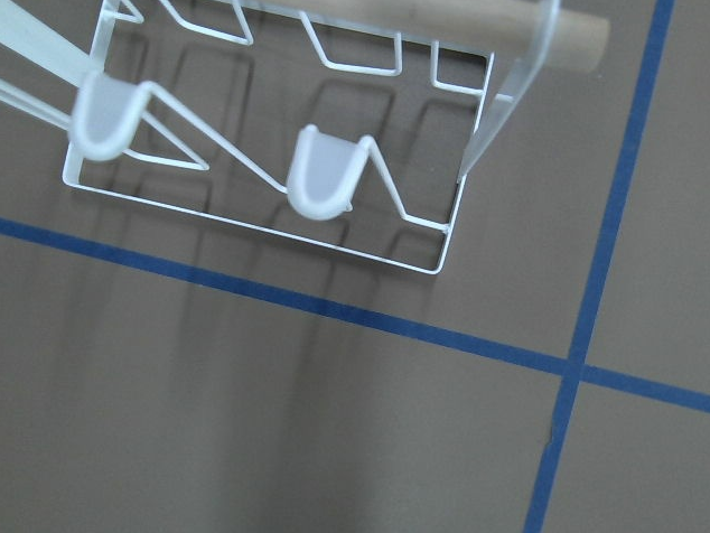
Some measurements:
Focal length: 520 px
Tell me the distance from the viewpoint to point (330, 155). A rough figure will do. Don't use digits.
One hundred forty-six millimetres.
Could you work out the distance between point (109, 199) and point (81, 61)? A rough figure will do. Don't use digits.
Seventy-nine millimetres.
i need the depth for point (260, 117)
A rough figure will do. Don't use digits.
Three hundred six millimetres.
